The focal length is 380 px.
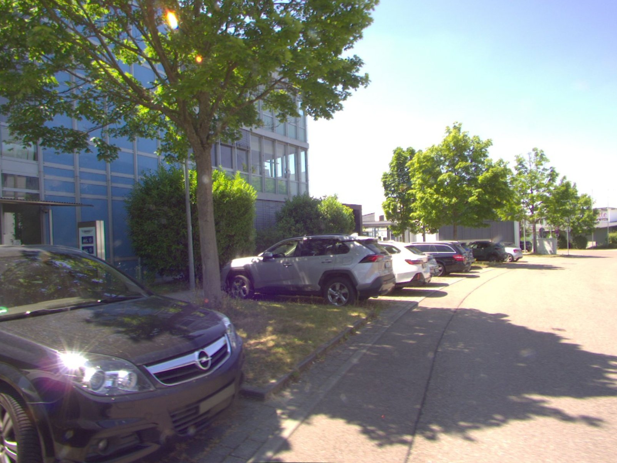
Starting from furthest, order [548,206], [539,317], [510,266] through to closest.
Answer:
[548,206]
[510,266]
[539,317]

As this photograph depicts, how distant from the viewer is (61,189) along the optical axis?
12.3m

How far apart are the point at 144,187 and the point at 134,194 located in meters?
0.57

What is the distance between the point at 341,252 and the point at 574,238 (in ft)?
193

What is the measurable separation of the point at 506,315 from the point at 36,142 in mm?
10114

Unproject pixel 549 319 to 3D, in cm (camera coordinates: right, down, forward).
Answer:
(483, 171, 782)

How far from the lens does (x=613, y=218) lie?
218 feet

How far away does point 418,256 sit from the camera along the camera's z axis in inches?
419

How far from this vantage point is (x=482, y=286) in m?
13.9

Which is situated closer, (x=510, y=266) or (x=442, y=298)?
(x=442, y=298)

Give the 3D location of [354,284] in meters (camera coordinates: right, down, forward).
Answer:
(1.02, 1.14, 8.45)

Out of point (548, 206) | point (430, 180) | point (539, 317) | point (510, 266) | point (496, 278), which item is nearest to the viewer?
point (539, 317)

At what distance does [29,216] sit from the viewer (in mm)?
11982

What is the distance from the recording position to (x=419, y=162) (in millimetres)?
24787

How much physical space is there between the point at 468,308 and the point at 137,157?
42.7 ft

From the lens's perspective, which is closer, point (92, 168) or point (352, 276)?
point (352, 276)

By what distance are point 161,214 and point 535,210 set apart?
3708cm

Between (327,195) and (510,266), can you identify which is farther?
(510,266)

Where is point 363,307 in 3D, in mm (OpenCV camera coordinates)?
(1255, 1702, 8829)

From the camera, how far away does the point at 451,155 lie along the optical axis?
24.3 metres

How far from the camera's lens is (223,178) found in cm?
1321

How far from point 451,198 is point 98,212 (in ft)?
62.6

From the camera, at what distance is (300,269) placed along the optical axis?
894 cm
